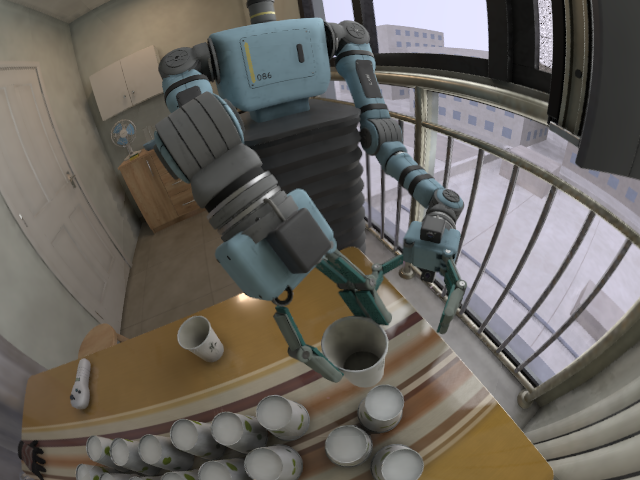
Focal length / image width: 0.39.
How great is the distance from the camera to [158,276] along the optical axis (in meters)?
1.751

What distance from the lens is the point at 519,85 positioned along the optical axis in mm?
367

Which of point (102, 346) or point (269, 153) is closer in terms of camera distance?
point (269, 153)

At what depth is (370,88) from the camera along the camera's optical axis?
1.669ft

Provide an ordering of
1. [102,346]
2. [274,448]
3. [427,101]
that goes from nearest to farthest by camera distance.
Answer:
1. [274,448]
2. [427,101]
3. [102,346]

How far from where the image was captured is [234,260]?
0.162 meters

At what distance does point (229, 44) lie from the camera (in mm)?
380

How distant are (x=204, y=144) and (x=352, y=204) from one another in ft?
1.661

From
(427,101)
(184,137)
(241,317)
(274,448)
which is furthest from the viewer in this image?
(427,101)

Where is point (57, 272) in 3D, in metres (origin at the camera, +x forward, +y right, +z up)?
(0.861, -1.507, -0.187)

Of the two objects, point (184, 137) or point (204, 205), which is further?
point (204, 205)

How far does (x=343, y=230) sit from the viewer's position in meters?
0.657

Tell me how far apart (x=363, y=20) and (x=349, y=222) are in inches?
31.28

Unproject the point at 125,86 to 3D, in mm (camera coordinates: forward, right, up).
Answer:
(1502, -1790, 1413)

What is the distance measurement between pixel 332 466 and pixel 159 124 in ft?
1.505

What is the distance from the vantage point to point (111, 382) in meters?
0.373

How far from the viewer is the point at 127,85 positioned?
1.507 m

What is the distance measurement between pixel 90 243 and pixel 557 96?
2.241m

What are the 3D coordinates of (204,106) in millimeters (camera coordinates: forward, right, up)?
(149, -83, 96)

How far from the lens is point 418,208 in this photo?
890 mm

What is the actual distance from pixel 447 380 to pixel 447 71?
29.60 inches

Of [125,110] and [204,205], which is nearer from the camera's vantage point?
[204,205]

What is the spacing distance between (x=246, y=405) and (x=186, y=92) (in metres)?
0.581
